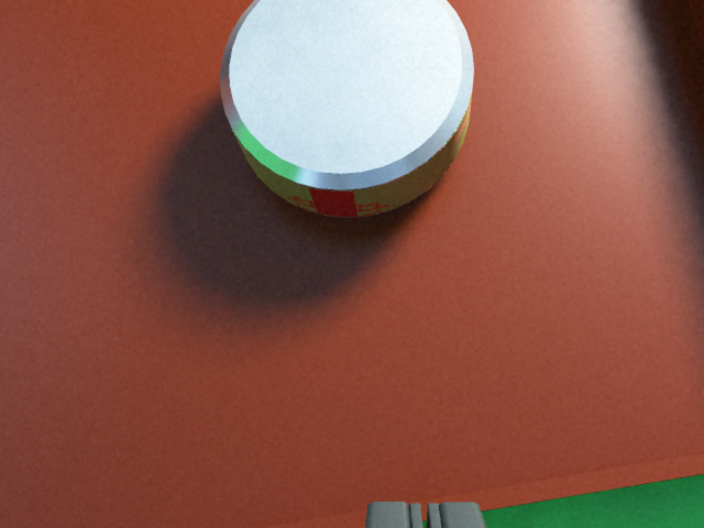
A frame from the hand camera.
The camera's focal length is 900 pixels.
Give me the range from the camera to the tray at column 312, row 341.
0.306 m

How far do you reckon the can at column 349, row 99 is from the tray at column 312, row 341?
0.082 m

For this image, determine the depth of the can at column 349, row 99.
0.292 m

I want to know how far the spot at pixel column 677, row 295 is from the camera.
0.301 m

